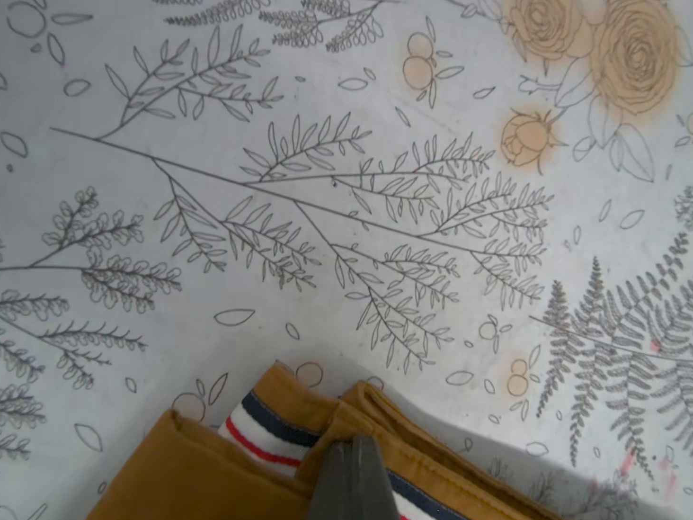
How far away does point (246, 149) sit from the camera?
0.307 feet

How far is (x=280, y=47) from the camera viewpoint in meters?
0.09

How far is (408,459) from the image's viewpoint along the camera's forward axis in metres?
0.10

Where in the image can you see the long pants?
(221, 492)

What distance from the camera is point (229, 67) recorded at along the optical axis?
92mm

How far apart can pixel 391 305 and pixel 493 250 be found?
0.04 m

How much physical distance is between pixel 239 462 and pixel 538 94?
0.14 m

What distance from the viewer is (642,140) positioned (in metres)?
0.12

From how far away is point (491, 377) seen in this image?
112mm

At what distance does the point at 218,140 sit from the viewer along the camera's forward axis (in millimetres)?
92

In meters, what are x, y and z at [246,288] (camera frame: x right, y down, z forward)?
(-0.030, 0.008, 0.095)

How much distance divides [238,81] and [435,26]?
63 mm

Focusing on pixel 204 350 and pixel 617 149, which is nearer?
pixel 204 350

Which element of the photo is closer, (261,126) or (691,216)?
(261,126)

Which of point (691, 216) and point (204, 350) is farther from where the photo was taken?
point (691, 216)

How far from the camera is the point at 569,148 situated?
0.372 ft

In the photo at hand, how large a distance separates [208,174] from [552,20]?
0.12 m

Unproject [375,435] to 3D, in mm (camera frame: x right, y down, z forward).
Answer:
(9, 49, 94)
